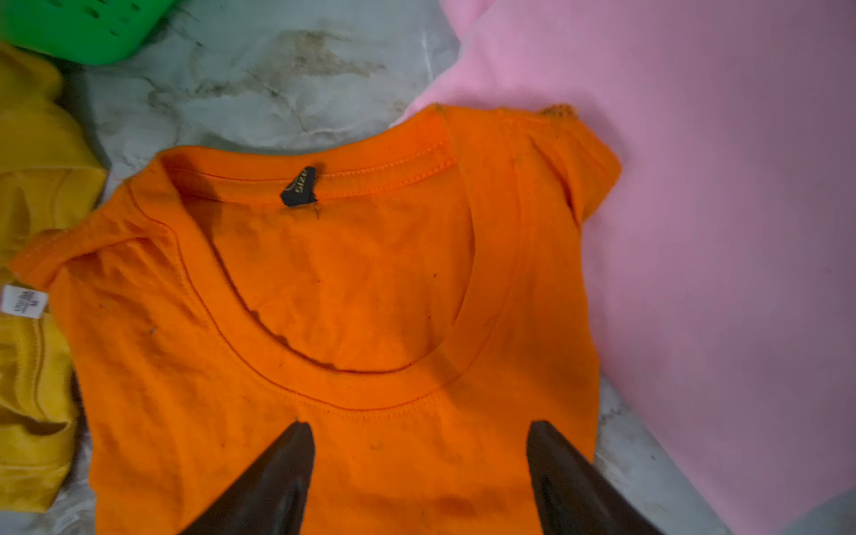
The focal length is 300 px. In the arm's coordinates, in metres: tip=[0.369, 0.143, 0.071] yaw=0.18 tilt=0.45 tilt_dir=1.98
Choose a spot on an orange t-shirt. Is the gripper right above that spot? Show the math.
Orange t-shirt: pixel (347, 301)
Going straight down, the gripper lands at: (433, 381)
Gap right in the picture ≈ -0.040 m
Gap up in the picture ≈ 0.034 m
Picture right, in the arm's axes = (cos(yaw), sin(yaw)) = (cos(0.18), sin(0.18)) = (0.984, 0.179)
Picture up, in the arm's axes = (-sin(yaw), cos(yaw)) = (-0.179, 0.984)
Move = gap right * picture right + gap up * picture up = -0.040 * (0.984, 0.179) + 0.034 * (-0.179, 0.984) = (-0.045, 0.026) m
Goal = tip + move = (0.369, 0.143) + (-0.045, 0.026) = (0.324, 0.169) m
Distance to move = sqrt((-0.045)^2 + 0.026^2) = 0.052 m
Lined up (within 0.02 m)? 0.052 >= 0.02, so no
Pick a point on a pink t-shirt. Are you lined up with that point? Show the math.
Pink t-shirt: pixel (718, 232)
Going straight down, the gripper lands at: (433, 381)
Gap right in the picture ≈ 0.126 m
Gap up in the picture ≈ 0.065 m
Picture right, in the arm's axes = (cos(yaw), sin(yaw)) = (cos(0.18), sin(0.18)) = (0.984, 0.179)
Picture up, in the arm's axes = (-sin(yaw), cos(yaw)) = (-0.179, 0.984)
Move = gap right * picture right + gap up * picture up = 0.126 * (0.984, 0.179) + 0.065 * (-0.179, 0.984) = (0.112, 0.087) m
Goal = tip + move = (0.369, 0.143) + (0.112, 0.087) = (0.481, 0.230) m
Distance to move = sqrt(0.112^2 + 0.087^2) = 0.142 m
Lined up (within 0.02 m)? 0.142 >= 0.02, so no
